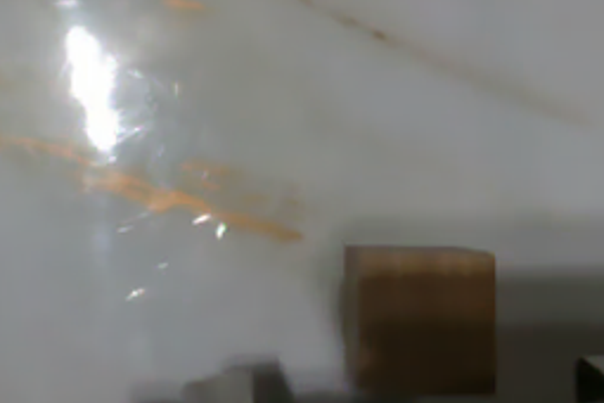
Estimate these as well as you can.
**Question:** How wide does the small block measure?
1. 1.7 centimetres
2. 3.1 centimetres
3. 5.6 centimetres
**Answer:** 2

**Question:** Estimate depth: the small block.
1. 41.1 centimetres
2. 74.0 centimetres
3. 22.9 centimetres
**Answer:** 3

